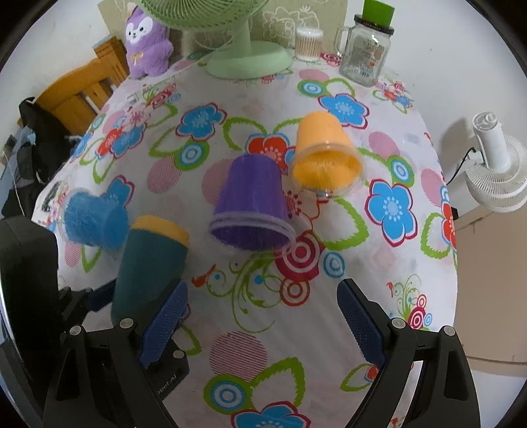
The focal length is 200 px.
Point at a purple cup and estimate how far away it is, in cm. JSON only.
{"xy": [249, 219], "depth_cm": 13.6}
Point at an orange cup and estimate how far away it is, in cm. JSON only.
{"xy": [326, 165], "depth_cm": 21.6}
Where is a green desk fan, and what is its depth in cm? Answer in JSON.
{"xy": [246, 58], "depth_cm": 28.9}
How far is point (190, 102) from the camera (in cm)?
28.1
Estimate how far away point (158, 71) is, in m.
0.322
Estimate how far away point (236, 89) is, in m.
0.284
